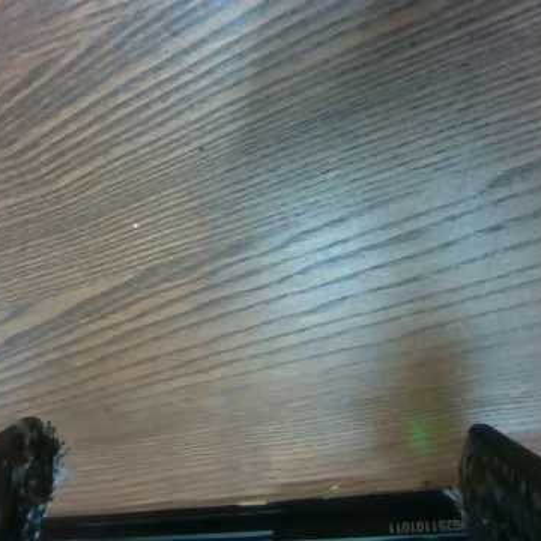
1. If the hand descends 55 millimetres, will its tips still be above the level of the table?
Yes.
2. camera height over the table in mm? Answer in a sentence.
The camera is at 164 millimetres.
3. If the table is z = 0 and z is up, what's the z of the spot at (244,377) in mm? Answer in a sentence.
It's 0 millimetres up.
